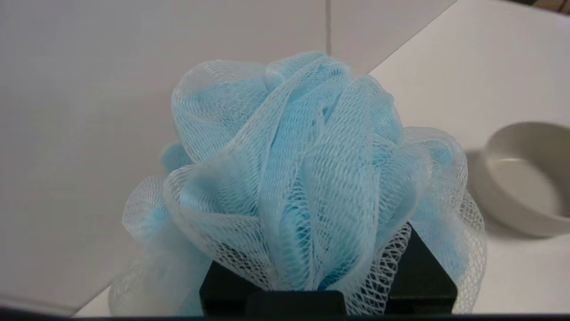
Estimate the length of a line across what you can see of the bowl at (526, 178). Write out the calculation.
Actual size ~ 12.0 cm
Edges: (519, 122), (519, 231)
Apparent size = 231 - 122 = 109 px
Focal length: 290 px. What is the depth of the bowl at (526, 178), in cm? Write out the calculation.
Depth = focal length * actual size / apparent size = 290 * 12.0 / 109 = 31.9 cm
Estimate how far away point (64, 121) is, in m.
0.207
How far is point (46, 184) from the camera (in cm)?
22.3
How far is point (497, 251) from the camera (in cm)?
28.7
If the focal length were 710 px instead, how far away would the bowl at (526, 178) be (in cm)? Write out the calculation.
Depth = focal length * actual size / apparent size = 710 * 12.0 / 109 = 78.2 cm
